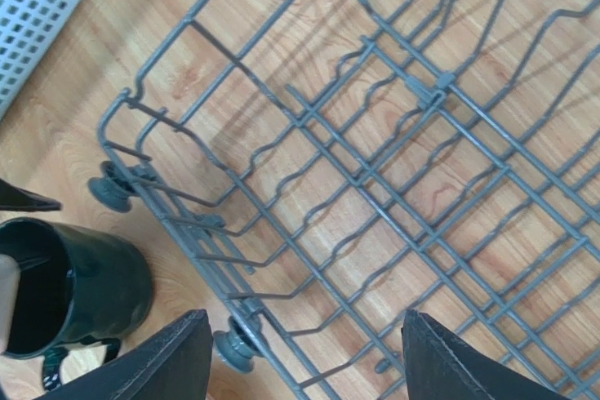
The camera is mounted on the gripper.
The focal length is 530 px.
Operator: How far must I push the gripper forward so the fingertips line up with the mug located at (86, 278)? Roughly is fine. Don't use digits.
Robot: twelve centimetres
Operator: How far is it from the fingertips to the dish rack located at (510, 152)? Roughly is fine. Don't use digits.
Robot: twenty-two centimetres
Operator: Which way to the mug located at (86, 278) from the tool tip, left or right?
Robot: left
